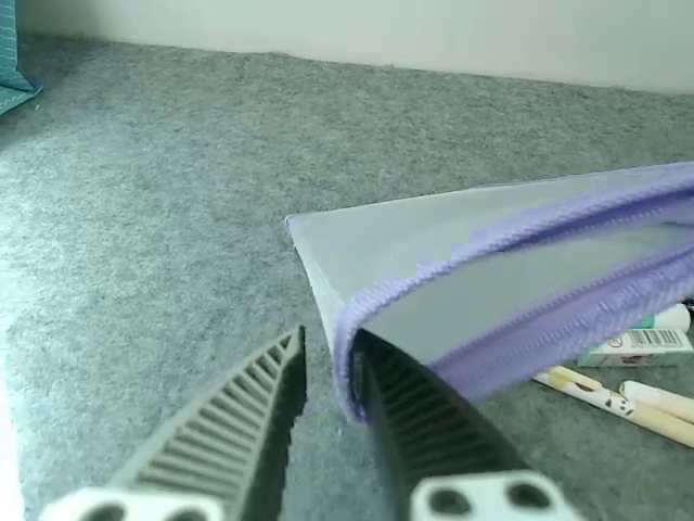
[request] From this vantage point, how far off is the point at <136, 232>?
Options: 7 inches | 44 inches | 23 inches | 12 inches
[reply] 12 inches
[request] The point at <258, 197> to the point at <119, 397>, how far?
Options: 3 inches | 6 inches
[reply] 6 inches
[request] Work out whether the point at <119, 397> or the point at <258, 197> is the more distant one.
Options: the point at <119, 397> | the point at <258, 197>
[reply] the point at <258, 197>
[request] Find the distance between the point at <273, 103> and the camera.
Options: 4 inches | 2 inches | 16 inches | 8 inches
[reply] 16 inches
